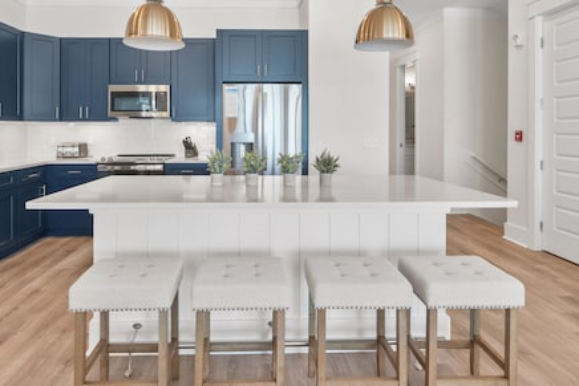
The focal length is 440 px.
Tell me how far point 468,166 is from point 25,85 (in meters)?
5.72

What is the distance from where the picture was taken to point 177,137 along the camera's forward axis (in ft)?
18.0

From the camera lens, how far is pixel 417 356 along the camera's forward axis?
2.06m

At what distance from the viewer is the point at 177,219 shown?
2.37 m

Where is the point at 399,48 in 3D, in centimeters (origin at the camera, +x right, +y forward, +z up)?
(68, 276, 90)

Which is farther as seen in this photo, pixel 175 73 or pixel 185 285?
pixel 175 73

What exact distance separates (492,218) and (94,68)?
556 cm

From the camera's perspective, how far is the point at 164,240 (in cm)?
238

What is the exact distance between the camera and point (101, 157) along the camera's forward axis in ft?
17.6

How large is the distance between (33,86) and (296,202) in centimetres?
421

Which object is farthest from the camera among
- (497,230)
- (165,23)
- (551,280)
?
(497,230)

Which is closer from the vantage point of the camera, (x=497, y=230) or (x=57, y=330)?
(x=57, y=330)

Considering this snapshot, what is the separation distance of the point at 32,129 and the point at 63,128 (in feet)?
1.26

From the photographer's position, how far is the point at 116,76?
5.04 meters

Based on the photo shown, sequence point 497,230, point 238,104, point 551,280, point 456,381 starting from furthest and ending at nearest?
point 497,230 → point 238,104 → point 551,280 → point 456,381

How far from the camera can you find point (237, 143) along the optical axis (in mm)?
4717

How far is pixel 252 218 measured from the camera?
2.42 metres

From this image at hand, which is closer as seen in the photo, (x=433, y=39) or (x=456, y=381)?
(x=456, y=381)

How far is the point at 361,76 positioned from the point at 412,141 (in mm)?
3426

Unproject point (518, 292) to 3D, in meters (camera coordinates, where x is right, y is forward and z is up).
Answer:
(0.91, 1.87, -0.39)

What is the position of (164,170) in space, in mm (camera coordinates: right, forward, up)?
(-1406, 4841, 256)

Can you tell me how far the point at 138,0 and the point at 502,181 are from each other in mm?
5349

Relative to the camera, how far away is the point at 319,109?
4.83m
